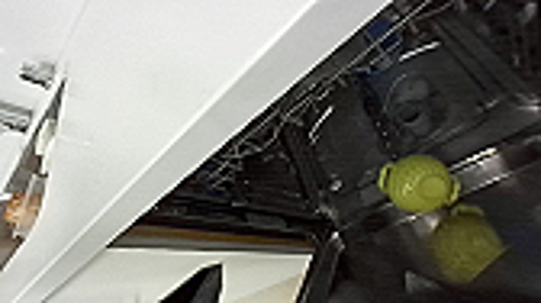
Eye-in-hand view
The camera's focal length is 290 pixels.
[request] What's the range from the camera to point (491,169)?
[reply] approx. 53.8 cm
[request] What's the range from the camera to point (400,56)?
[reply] approx. 65.6 cm
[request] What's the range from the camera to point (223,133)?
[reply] approx. 22.5 cm
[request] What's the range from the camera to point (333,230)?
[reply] approx. 75.2 cm
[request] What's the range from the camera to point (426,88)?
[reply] approx. 77.0 cm
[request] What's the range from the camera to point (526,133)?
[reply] approx. 55.2 cm
